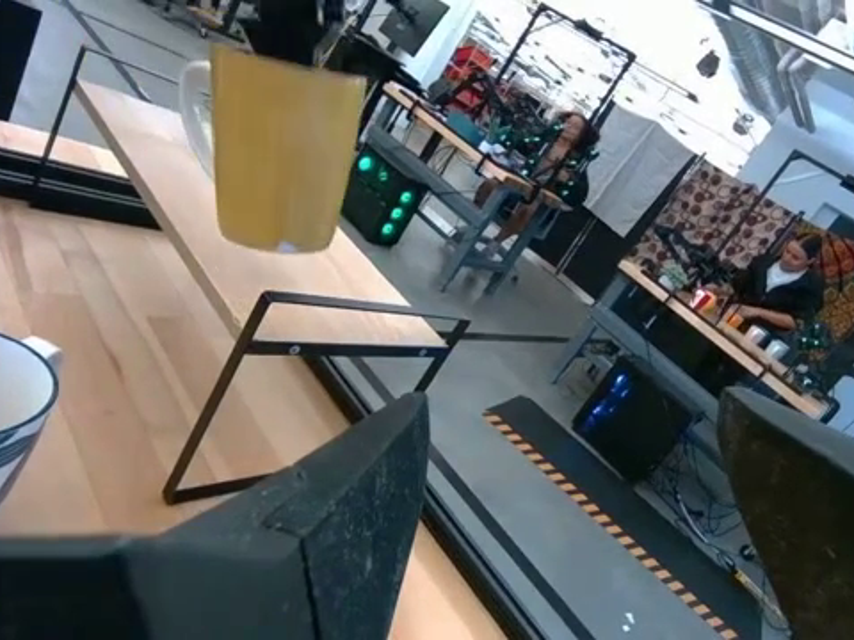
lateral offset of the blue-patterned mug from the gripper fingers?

Left by 27.0 centimetres.

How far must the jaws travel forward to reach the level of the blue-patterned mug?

Approx. 16.5 centimetres.

